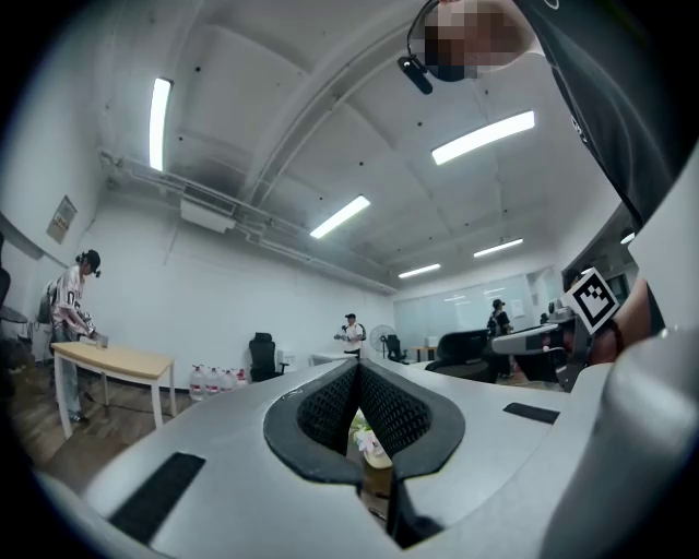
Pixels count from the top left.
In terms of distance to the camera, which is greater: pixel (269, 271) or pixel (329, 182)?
Probably pixel (269, 271).
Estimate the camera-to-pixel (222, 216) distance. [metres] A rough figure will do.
It's about 2.2 metres away.
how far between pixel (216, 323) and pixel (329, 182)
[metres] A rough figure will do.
Roughly 3.2 metres.
